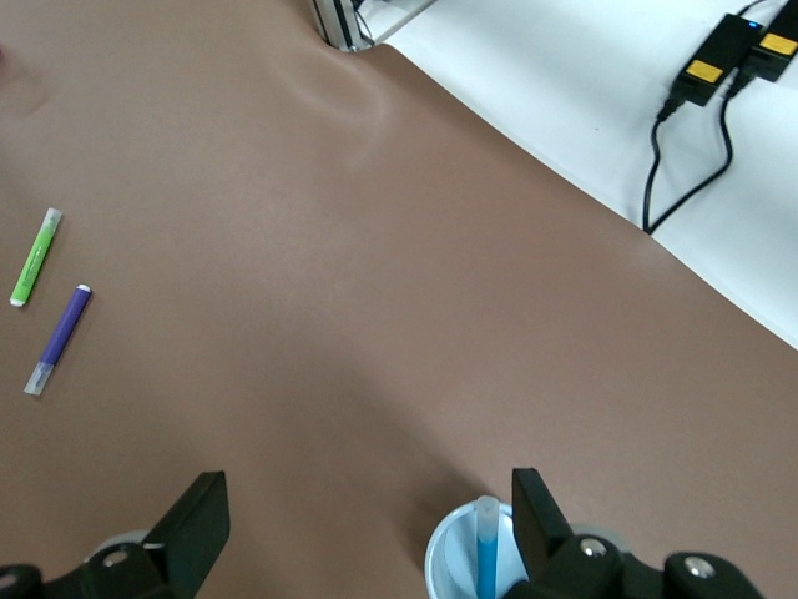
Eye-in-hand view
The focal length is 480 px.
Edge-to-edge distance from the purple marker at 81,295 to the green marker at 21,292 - 0.07 m
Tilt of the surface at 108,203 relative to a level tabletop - 0 degrees
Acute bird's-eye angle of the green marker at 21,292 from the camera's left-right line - 84 degrees
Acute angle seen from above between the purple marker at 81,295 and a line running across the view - 73 degrees
